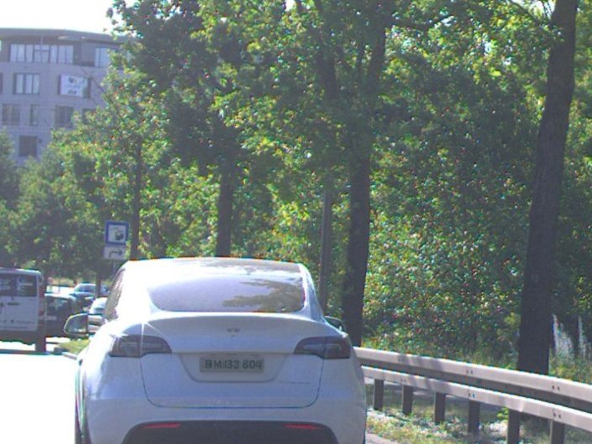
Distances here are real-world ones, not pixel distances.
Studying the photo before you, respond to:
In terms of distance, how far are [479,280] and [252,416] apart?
123 feet

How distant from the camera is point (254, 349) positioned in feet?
60.0

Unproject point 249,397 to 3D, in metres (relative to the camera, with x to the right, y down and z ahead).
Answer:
(-0.29, 1.10, 18.22)

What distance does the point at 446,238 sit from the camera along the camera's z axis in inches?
2256

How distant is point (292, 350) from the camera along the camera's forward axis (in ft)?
60.1

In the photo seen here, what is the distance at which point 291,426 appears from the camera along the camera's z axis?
18279 millimetres

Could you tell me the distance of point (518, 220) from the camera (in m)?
55.6

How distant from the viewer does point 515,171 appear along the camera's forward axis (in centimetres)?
5433

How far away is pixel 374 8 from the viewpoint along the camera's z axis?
37.0 meters

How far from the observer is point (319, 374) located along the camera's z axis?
18368 mm

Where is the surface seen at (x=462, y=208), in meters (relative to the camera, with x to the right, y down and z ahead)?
(3.24, -0.27, 55.94)

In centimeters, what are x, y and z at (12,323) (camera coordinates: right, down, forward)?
(-635, 226, 6476)

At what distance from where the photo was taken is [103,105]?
62103 mm
